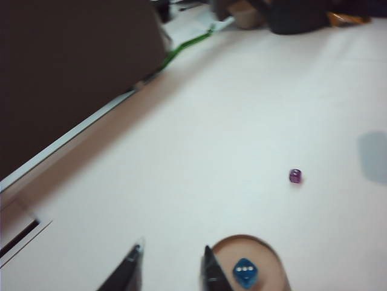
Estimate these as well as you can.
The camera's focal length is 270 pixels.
### What's the camera's distance to point x=108, y=103?
About 21.9 inches

### Am I right that the tiny bright blue die @ x=245, y=273 is closer to the camera than point x=196, y=124, or not? (Y/N)
Y

### Estimate the distance from the camera to point x=113, y=38.
About 20.4 inches

### Give the depth of point x=3, y=250 relative to the camera.
About 14.1 inches

### Identify whichever of point x=316, y=191 and point x=13, y=210 lies farther from the camera.
Point x=13, y=210

### Camera distance of point x=246, y=35?
About 27.5 inches

